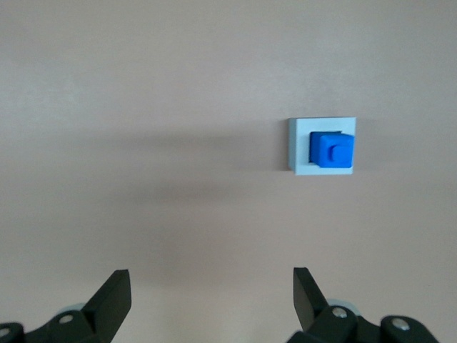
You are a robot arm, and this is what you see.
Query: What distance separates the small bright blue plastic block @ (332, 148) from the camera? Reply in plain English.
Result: 37.5 cm or so.
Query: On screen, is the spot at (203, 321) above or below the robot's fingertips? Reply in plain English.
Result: The spot at (203, 321) appears below the robot's fingertips in the picture.
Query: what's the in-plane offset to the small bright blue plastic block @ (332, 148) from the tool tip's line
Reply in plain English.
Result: About 14.6 cm to the right and 5.7 cm up.
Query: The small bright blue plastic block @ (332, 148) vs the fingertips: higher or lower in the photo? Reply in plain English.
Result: The small bright blue plastic block @ (332, 148) is higher in the photo.
